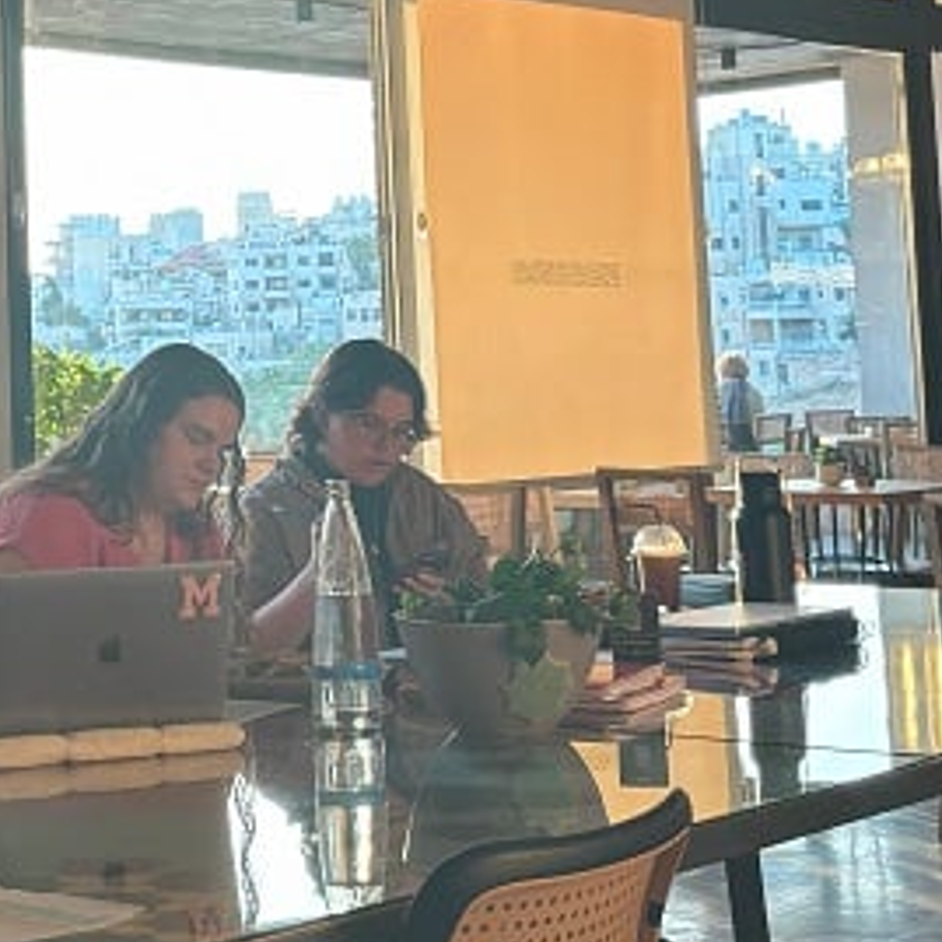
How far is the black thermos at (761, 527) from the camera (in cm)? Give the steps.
Edges: (759, 466), (769, 604)
True size across the line of sight ≈ 25.0 cm
Size in the image = √((769 − 759)² + (604 − 466)²) = 138 px
Focal length ≈ 2500 px
Distance = focal length × true size ÷ size in the image = 2500 × 25.0 ÷ 138 = 452.9 cm
